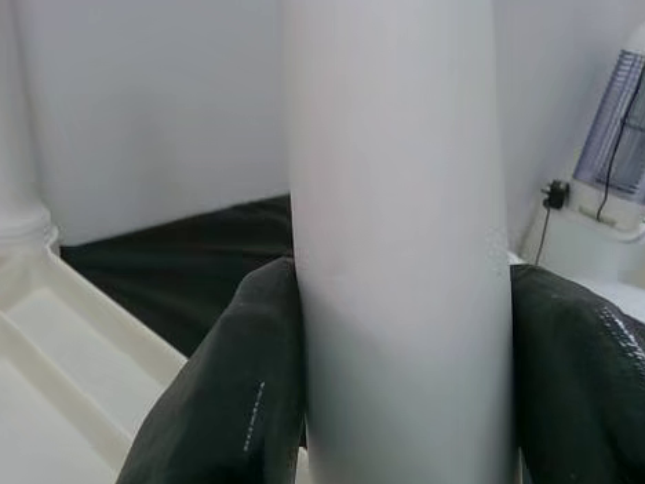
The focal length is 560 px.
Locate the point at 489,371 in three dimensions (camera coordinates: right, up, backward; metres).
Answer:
(0.023, -0.018, -0.075)

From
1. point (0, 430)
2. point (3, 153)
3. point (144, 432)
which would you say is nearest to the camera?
point (144, 432)

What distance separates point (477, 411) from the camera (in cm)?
7.4

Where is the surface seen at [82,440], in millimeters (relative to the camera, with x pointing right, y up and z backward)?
(-120, -100, -284)

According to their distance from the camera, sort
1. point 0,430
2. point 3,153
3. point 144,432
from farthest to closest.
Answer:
point 3,153, point 0,430, point 144,432

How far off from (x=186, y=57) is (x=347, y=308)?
0.47 metres

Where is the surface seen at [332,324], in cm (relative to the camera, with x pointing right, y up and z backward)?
(0.2, -1.2, -7.8)

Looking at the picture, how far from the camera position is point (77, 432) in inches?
11.36

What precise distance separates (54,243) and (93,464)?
0.23 m

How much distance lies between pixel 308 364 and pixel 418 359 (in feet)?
0.06

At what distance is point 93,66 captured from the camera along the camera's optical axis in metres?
0.44

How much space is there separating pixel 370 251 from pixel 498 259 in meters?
0.02

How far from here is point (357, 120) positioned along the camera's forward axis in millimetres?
75

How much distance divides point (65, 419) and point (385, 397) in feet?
0.89

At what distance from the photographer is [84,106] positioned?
1.453 feet

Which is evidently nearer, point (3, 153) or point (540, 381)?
point (540, 381)

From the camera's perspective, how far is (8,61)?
1.274 ft

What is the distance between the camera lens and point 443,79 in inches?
2.94

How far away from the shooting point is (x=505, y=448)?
0.08 meters

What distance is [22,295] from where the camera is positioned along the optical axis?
1.245ft

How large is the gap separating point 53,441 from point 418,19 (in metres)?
0.29

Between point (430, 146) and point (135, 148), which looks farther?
point (135, 148)
